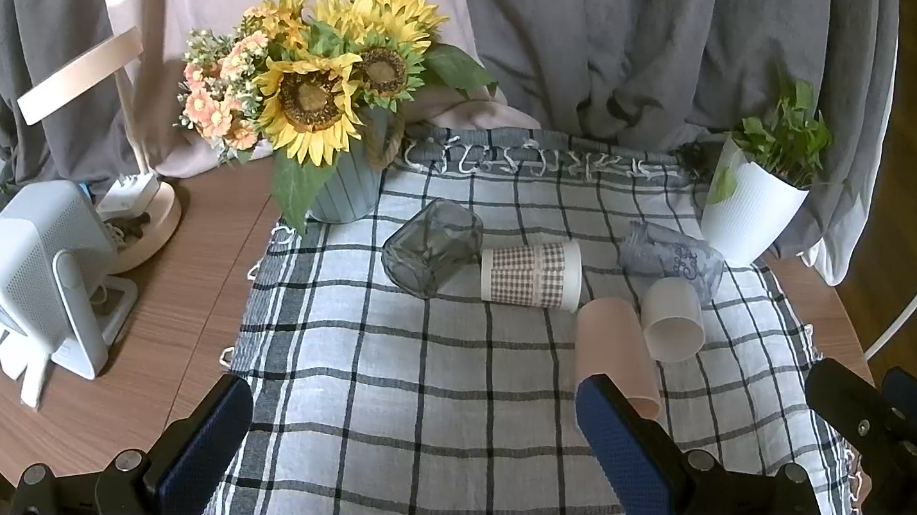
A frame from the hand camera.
Prompt: If the arm must grab whichever item is horizontally nearer the left edge of the image, which does it take, the white cup at 670,321 or the brown-checked paper cup at 529,274?
Response: the brown-checked paper cup

Prompt: If a sheet were pulled sideways across the picture so it covered the sunflower vase at 348,188 before the brown-checked paper cup at 529,274, which side would it come from, left or right?
Response: left

Prompt: Looking from the camera, on which side of the sunflower vase at 348,188 would you find the pink cup at 613,350, right or left?
Response: right

Prompt: To bring the pink cup at 613,350 to the middle of the view, should the image content be dragged right or left?
Response: left

